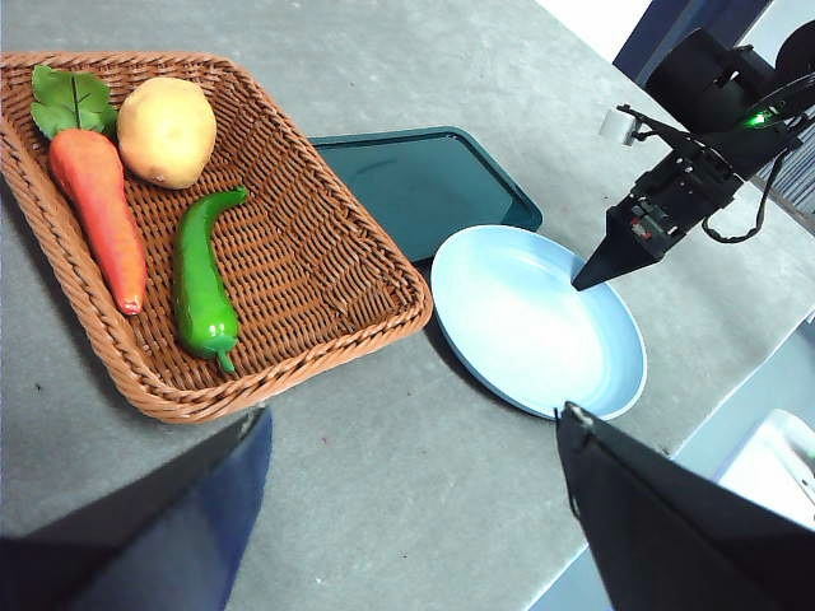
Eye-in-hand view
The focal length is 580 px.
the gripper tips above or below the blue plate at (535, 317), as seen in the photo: below
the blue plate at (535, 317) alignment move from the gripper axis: right 10.5 cm, down 11.7 cm
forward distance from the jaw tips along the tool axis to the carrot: 23.2 cm
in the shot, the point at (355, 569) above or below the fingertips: below
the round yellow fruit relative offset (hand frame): left 16.7 cm, up 4.9 cm, forward 28.7 cm
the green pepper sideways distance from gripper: left 12.6 cm
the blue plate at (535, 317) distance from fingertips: 39.3 cm
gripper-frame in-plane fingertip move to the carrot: left 19.3 cm, up 0.4 cm
